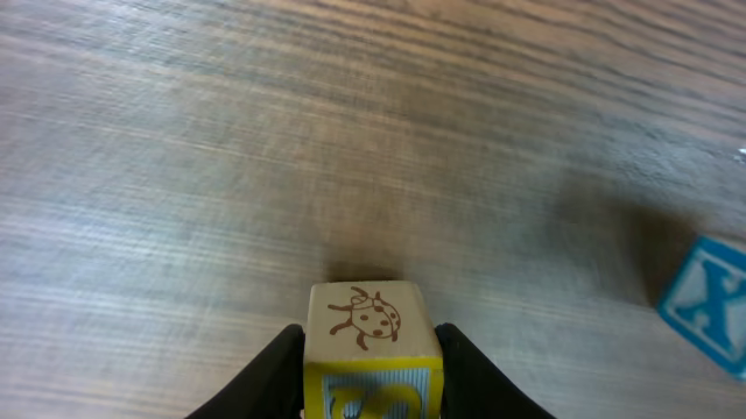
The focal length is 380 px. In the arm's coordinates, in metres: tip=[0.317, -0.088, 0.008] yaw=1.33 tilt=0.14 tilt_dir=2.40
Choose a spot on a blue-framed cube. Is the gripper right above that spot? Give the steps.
Blue-framed cube: pixel (703, 304)
Going straight down, the gripper lands at: (370, 344)
Error right in the image ≈ 0.100 m
Error up in the image ≈ 0.001 m
Image right, in the arm's axes = (cos(yaw), sin(yaw)) = (cos(1.33), sin(1.33)) = (0.238, 0.971)
Image up, in the arm's axes = (-sin(yaw), cos(yaw)) = (-0.971, 0.238)
Move = error right × image right + error up × image up = 0.100 × (0.238, 0.971) + 0.001 × (-0.971, 0.238) = (0.023, 0.097) m
Goal = tip + move = (0.317, -0.088) + (0.023, 0.097) = (0.340, 0.009) m
Length of the move = √(0.023² + 0.097²) = 0.100 m
Lined up (within 0.02 m)? 0.100 ≥ 0.02, so no
